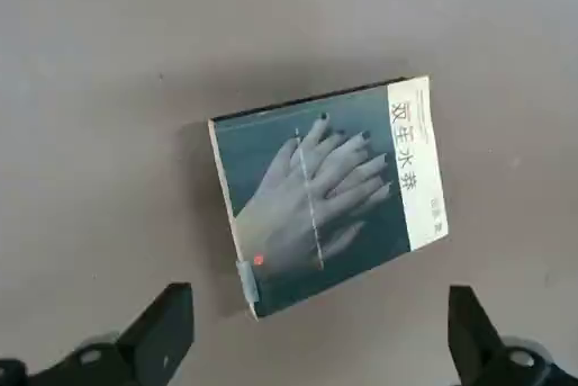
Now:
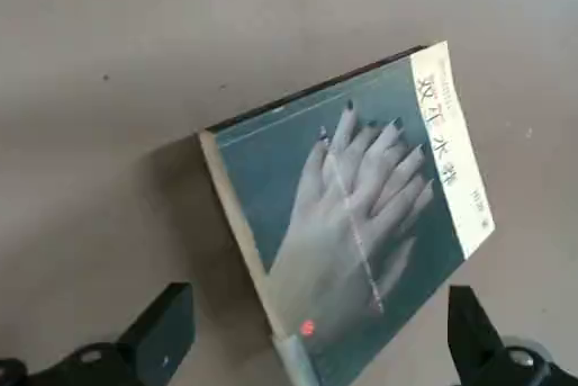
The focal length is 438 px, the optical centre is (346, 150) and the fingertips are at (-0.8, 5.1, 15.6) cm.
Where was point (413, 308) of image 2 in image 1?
[352, 272]
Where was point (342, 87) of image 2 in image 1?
[319, 102]
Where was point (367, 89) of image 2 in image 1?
[341, 106]
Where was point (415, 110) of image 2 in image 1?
[386, 127]
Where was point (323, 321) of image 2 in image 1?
[271, 259]
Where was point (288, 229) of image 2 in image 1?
[256, 192]
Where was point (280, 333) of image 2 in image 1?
[240, 258]
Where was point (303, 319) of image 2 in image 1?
[256, 253]
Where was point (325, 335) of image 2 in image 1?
[271, 269]
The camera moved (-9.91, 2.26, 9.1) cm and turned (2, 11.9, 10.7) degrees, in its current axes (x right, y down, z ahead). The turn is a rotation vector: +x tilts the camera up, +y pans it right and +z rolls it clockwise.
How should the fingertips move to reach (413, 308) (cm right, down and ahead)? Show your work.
In image 1: (352, 272)
Lens distortion: small
Corrected for the turn = (352, 272) rotated by (-2, -11.9, -10.7) degrees = (285, 296)
Parallax in x = 285 - 413 = -128 px
Pixels from centre = 285 - 346 = -61 px
Depth = (focal length · move right - pixels from centre · move ahead) / parallax = (438 · (-9.91) - (-61) · 9.1) / (-128) = (-4340.58 - (-555.1)) / (-128) = -3785.48 / (-128) = 29.6 cm
Right of the camera = (x - centre x) · depth / focal length = (413 - 346) · 29.6 / 438 = 4.5 cm
Down from the camera = (y - centre y) · depth / focal length = (308 - 150) · 29.6 / 438 = 10.7 cm
From the fingertips = (right, down, depth) - fingertips = (4.5, 10.7, 29.6) - (-0.8, 5.1, 15.6) = (5.3, 5.6, 14.0) cm
Between the fingers? no
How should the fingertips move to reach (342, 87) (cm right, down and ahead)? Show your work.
In image 1: (319, 102)
Lens distortion: small
Corrected for the turn = (319, 102) rotated by (-2, -11.9, -10.7) degrees = (218, 131)
Parallax in x = 218 - 342 = -124 px
Pixels from centre = 218 - 346 = -128 px
Depth = (focal length · move right - pixels from centre · move ahead) / parallax = (438 · (-9.91) - (-128) · 9.1) / (-124) = (-4340.58 - (-1164.8)) / (-124) = -3175.78 / (-124) = 25.6 cm
Right of the camera = (x - centre x) · depth / focal length = (342 - 346) · 25.6 / 438 = -0.2 cm
Down from the camera = (y - centre y) · depth / focal length = (87 - 150) · 25.6 / 438 = -3.7 cm
From the fingertips = (right, down, depth) - fingertips = (-0.2, -3.7, 25.6) - (-0.8, 5.1, 15.6) = (0.6, -8.8, 10.0) cm
Between the fingers? no
